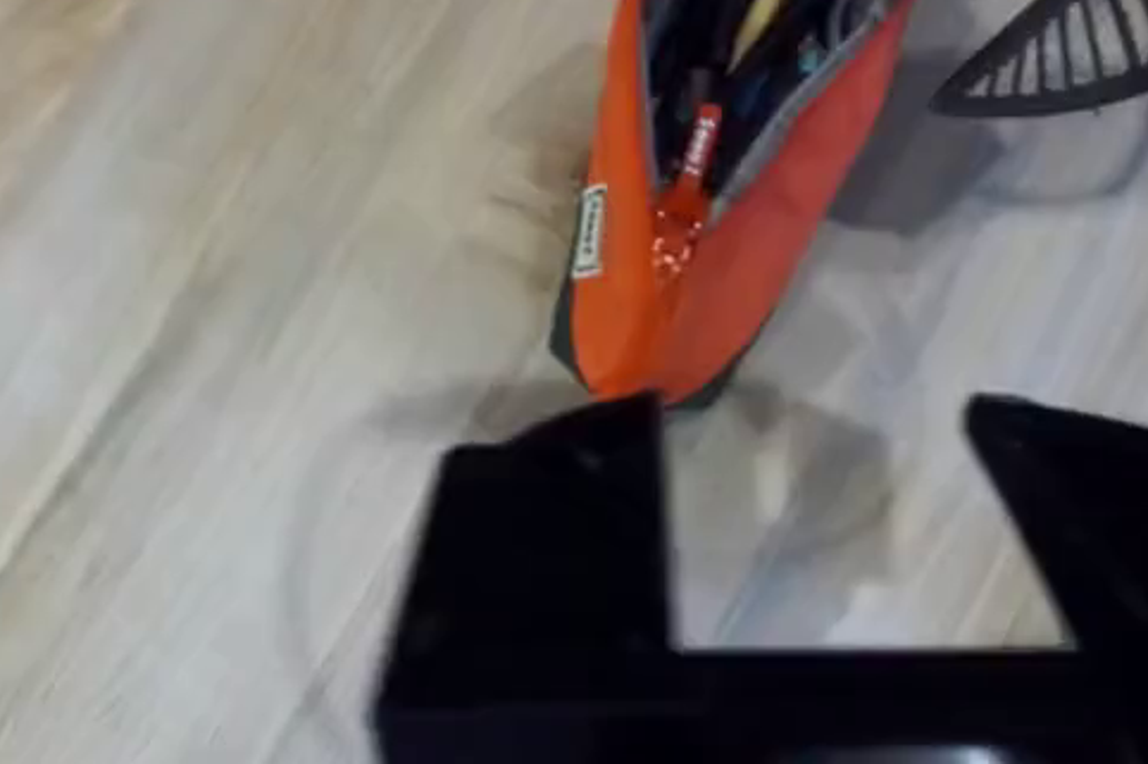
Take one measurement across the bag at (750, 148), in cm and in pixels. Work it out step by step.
Real size ~ 9.7 cm
Edges: (600, 103), (845, 177)
Apparent size = sqrt((845 - 600)**2 + (177 - 103)**2) = 256 px
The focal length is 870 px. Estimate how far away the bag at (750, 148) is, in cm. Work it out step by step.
Distance = focal length * real size / apparent size = 870 * 9.7 / 256 = 33.0 cm
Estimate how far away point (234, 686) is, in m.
0.363
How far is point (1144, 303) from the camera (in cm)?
39.6
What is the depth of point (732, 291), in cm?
32.2
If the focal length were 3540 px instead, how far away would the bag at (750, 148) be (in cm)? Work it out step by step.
Distance = focal length * real size / apparent size = 3540 * 9.7 / 256 = 134.1 cm
